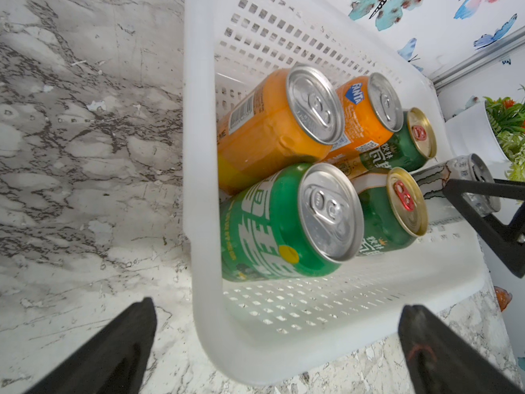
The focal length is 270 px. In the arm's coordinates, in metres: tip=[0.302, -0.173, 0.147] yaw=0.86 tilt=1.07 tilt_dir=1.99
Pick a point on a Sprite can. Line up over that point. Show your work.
Sprite can: at (287, 223)
Where the gripper would land: (233, 313)
Offset right in the image ≈ 0.021 m
Offset up in the image ≈ 0.039 m
Image right, in the arm's axes = (cos(yaw), sin(yaw)) = (cos(0.86), sin(0.86)) = (0.652, 0.758)
Image up, in the arm's axes = (-sin(yaw), cos(yaw)) = (-0.758, 0.652)
Move = offset right · image right + offset up · image up = 0.021 · (0.652, 0.758) + 0.039 · (-0.758, 0.652) = (-0.016, 0.041) m
Goal = tip + move = (0.302, -0.173) + (-0.016, 0.041) = (0.286, -0.132) m
Distance to move = √((-0.016)² + 0.041²) = 0.044 m
Lined up before moving (within 0.02 m)? 0.044 ≥ 0.02, so no
